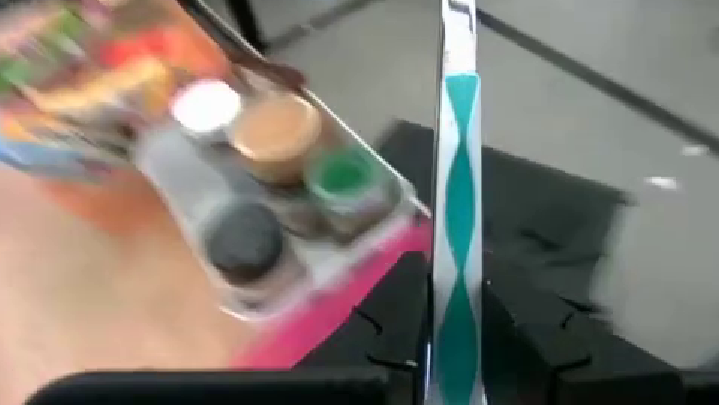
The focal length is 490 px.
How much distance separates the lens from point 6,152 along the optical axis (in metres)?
0.375

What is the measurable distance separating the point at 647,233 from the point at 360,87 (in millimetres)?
1096

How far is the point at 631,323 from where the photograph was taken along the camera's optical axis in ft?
3.718

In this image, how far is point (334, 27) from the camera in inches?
82.60

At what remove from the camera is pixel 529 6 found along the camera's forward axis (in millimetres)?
1988

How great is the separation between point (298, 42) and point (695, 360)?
5.840ft

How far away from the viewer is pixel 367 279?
0.319 metres

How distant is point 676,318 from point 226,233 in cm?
121.9

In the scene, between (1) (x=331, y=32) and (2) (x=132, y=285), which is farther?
(1) (x=331, y=32)

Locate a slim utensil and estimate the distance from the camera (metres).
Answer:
[457, 140], 0.094 metres

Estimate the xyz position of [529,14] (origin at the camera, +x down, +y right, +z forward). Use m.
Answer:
(-0.788, 0.714, 1.952)

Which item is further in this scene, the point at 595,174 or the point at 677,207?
the point at 595,174

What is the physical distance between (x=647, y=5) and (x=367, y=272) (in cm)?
212.6

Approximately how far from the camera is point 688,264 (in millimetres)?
1189

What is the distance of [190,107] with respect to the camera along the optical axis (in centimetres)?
36.3

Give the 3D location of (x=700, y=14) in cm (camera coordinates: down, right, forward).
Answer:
(-74.4, 134.8, 177.6)

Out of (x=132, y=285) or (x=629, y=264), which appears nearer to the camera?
(x=132, y=285)

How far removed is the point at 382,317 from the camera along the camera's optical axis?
7.2cm
